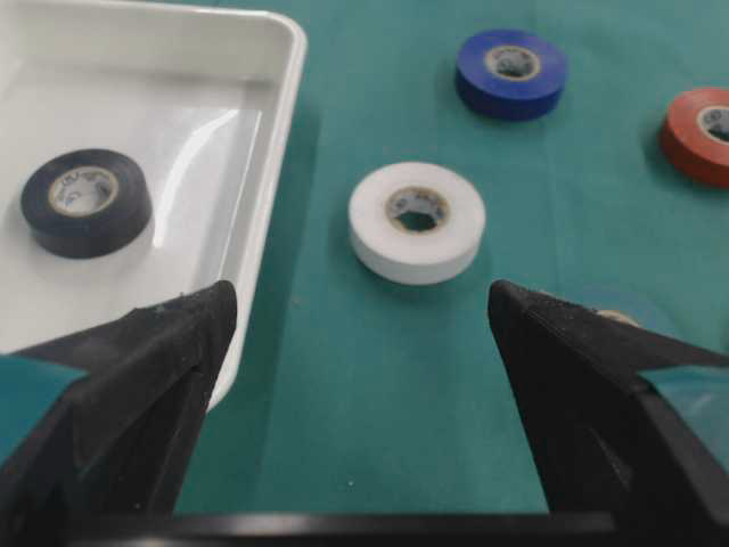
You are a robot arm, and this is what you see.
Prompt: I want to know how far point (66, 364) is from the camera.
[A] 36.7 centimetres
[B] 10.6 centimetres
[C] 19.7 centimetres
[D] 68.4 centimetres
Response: B

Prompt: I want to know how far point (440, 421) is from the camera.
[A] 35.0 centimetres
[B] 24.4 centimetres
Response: A

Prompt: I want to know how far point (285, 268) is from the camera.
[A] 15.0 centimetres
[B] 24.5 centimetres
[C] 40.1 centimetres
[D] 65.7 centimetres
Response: C

